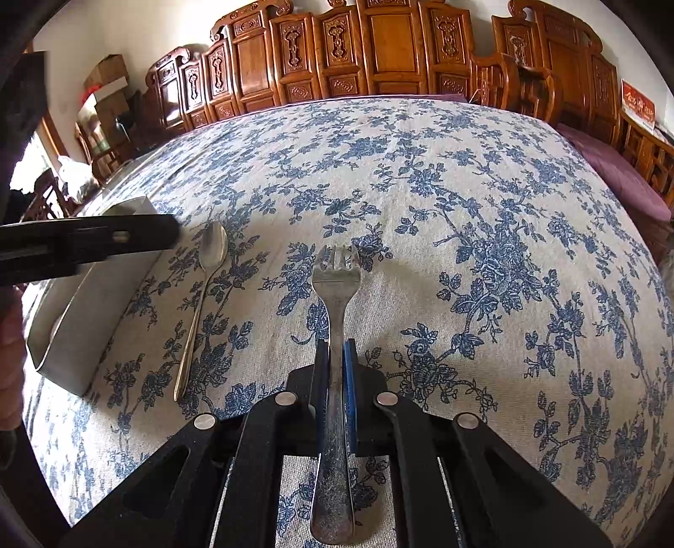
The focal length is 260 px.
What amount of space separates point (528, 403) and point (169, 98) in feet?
6.802

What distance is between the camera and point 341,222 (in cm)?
19.5

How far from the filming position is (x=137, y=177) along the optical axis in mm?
476

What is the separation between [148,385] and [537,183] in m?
0.387

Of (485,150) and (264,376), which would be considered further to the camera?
(485,150)

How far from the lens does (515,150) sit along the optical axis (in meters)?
0.243

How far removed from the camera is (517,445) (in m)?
0.082

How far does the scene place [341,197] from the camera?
0.710ft

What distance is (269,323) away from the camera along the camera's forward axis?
5.89 inches

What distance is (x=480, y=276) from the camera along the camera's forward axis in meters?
0.144

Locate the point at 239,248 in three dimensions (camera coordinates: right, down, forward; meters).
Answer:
(-0.078, -0.029, 0.198)

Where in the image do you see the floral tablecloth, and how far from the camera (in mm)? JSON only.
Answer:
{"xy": [463, 190], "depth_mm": 199}

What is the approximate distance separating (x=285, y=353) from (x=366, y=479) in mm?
78

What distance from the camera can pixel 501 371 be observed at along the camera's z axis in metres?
0.107

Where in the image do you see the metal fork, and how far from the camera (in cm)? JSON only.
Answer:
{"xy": [336, 295], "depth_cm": 14.3}

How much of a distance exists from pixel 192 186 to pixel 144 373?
272 mm

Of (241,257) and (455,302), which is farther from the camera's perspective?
(241,257)

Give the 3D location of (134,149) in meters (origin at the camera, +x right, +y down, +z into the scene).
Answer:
(-1.383, -0.925, 1.194)
